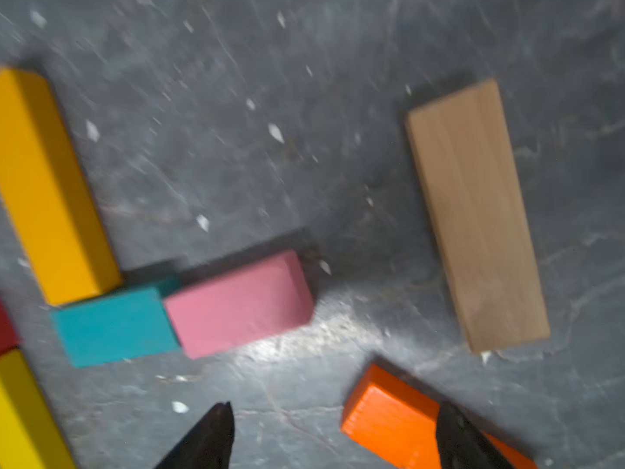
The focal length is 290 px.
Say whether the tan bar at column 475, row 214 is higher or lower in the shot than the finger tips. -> higher
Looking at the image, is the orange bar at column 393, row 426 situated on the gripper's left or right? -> right
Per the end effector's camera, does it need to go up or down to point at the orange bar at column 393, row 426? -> down
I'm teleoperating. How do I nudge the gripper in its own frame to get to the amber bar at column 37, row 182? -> left 131 mm / up 56 mm / forward 60 mm
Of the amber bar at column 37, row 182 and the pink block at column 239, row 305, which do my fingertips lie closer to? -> the pink block
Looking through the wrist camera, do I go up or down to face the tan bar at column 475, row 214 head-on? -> up
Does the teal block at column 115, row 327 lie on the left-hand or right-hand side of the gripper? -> left
